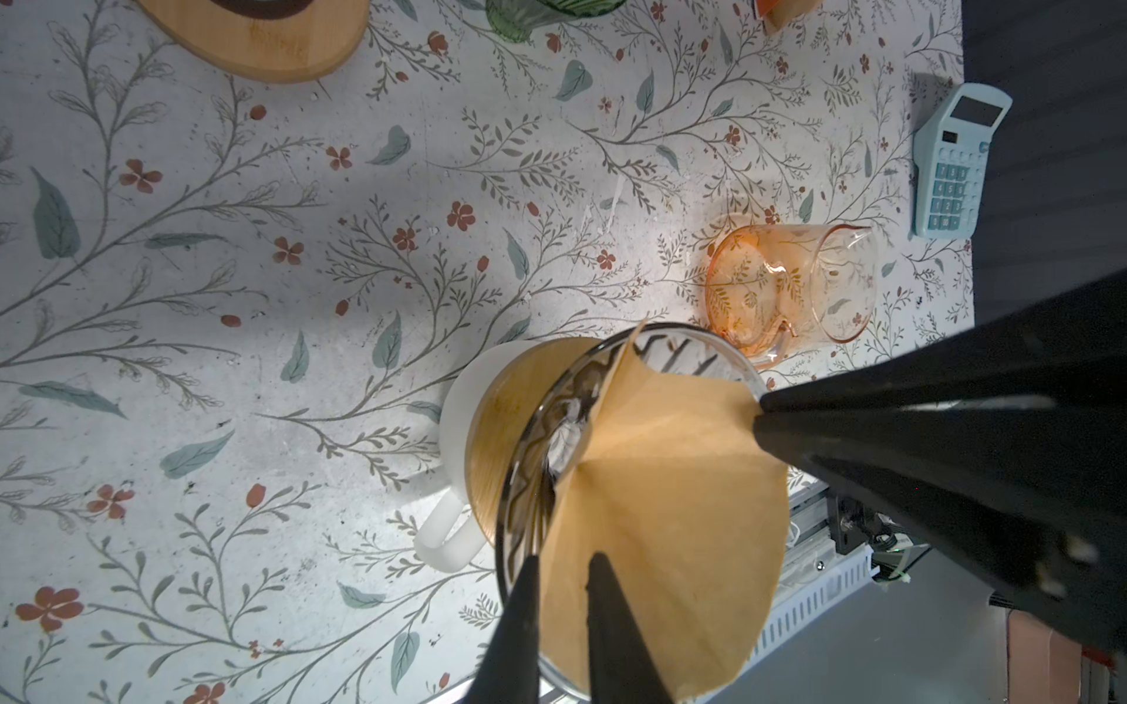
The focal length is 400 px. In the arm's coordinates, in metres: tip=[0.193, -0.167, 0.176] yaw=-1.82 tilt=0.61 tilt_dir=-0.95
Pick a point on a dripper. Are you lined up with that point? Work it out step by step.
Dripper: at (543, 421)
Spot straight below the gripper: (532, 545)
Gap right in the picture ≈ 0.002 m
Gap up in the picture ≈ 0.033 m
Picture right, in the arm's axes = (cos(yaw), sin(yaw)) = (cos(-1.82), sin(-1.82)) = (-0.247, -0.969)
Picture up, in the arm's axes = (-sin(yaw), cos(yaw)) = (0.969, -0.247)
Move = gap right × picture right + gap up × picture up = 0.002 × (-0.247, -0.969) + 0.033 × (0.969, -0.247) = (0.031, -0.010) m
New position = tip + move = (0.193, -0.167) + (0.031, -0.010) = (0.224, -0.177) m
Distance to move = √(0.031² + (-0.010)²) = 0.033 m
Lined up (within 0.02 m)? 0.033 ≥ 0.02, so no
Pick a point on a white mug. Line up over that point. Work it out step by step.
White mug: at (455, 415)
Spot straight below the gripper: (532, 545)
Gap right in the picture ≈ 0.001 m
Gap up in the picture ≈ 0.017 m
Picture right, in the arm's axes = (cos(yaw), sin(yaw)) = (cos(-1.82), sin(-1.82)) = (-0.247, -0.969)
Picture up, in the arm's axes = (-sin(yaw), cos(yaw)) = (0.969, -0.247)
Move = gap right × picture right + gap up × picture up = 0.001 × (-0.247, -0.969) + 0.017 × (0.969, -0.247) = (0.016, -0.005) m
New position = tip + move = (0.193, -0.167) + (0.016, -0.005) = (0.209, -0.172) m
Distance to move = √(0.016² + (-0.005)²) = 0.017 m
Lined up already (within 0.02 m)? 0.017 < 0.02, so yes
